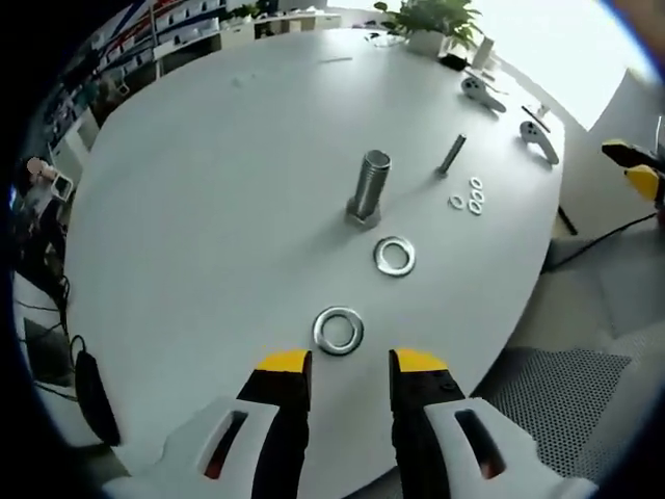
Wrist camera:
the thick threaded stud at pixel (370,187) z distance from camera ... 15 centimetres
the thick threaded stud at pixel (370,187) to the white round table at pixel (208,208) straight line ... 15 centimetres
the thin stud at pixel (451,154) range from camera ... 20 centimetres
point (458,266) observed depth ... 18 centimetres
